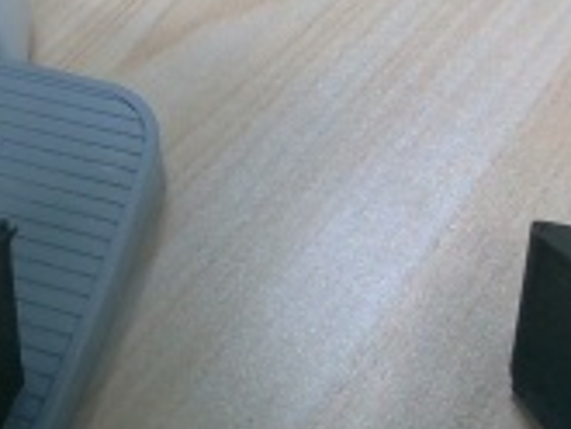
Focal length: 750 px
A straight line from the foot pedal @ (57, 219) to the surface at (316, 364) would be 0.05 metres long.
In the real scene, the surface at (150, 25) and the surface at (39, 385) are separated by 0.08 metres, point to point.
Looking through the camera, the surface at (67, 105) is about 0.13 metres away.
